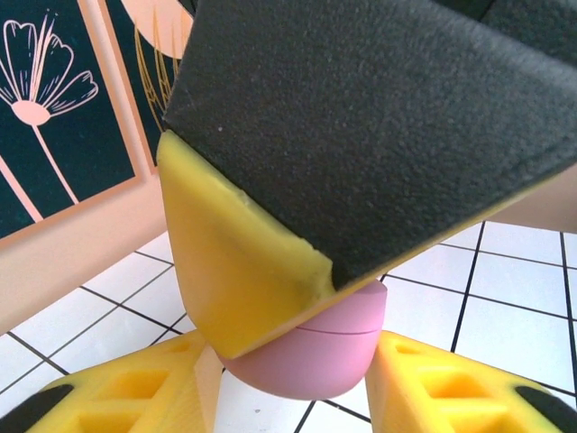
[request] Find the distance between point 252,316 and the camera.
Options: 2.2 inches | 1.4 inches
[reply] 2.2 inches
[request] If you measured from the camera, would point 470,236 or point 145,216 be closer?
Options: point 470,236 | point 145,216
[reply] point 470,236
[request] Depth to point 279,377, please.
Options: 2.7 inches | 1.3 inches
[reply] 2.7 inches
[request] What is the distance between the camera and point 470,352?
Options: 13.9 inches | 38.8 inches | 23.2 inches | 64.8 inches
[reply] 13.9 inches
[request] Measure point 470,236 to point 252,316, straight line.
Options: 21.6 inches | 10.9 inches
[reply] 21.6 inches
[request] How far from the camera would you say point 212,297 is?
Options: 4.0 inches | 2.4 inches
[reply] 2.4 inches
